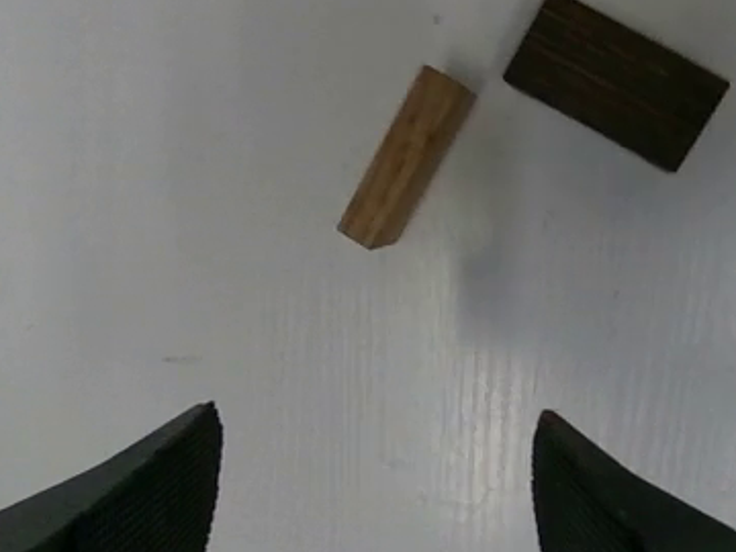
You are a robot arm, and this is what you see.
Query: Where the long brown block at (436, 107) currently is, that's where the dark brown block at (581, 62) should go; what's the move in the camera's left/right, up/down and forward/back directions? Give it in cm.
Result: 4.2 cm left / 1.0 cm down / 1.3 cm forward
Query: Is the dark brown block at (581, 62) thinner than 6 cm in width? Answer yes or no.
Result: yes
